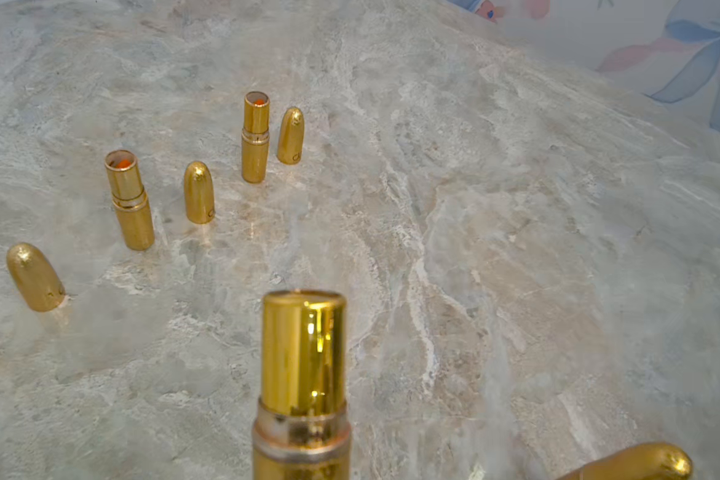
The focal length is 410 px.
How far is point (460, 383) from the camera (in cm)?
23.8
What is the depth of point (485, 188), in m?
0.343
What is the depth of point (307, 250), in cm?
28.1
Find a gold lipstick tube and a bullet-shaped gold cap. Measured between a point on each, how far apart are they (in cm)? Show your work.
Gold lipstick tube: pixel (303, 426), depth ≈ 7.4 cm
Bullet-shaped gold cap: pixel (643, 472), depth ≈ 15.7 cm
Difference in the image plane ≈ 13.7 cm
Depth difference = 15.7 - 7.4 = 8.3 cm
Straight-line distance = √(difference in the image plane² + depth difference²) = √(13.7² + 8.3²) = 16.0 cm
